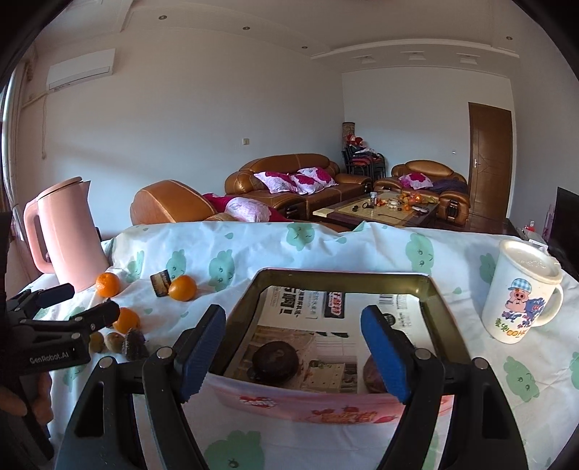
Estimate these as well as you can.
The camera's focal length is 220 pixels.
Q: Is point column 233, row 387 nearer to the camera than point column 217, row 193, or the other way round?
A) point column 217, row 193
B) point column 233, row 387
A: B
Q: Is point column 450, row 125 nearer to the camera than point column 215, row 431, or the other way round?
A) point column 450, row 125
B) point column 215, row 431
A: B
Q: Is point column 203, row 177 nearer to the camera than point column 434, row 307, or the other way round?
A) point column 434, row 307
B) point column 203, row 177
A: A
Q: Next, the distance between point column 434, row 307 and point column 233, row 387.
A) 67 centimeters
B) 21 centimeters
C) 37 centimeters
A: B
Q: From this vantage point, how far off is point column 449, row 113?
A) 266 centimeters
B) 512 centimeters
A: A
